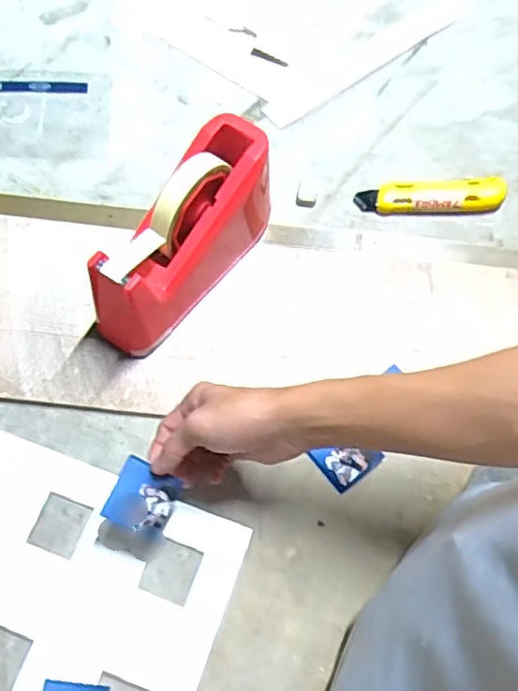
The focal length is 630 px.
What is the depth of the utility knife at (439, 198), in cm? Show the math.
Edges: (353, 202), (506, 194)
Actual size parallel to the image plane ≈ 15.5 cm
Apparent size = sqrt((506 - 353)^2 + (202 - 194)^2) = 153 px
Distance from the camera = focal length * actual size / apparent size = 630 * 15.5 / 153 = 63.8 cm
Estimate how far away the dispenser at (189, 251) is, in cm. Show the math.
Edges: (266, 136), (99, 334)
Actual size parallel to the image plane ≈ 22.6 cm
Apparent size = sqrt((266 - 99)^2 + (334 - 136)^2) = 259 px
Distance from the camera = focal length * actual size / apparent size = 630 * 22.6 / 259 = 55.0 cm
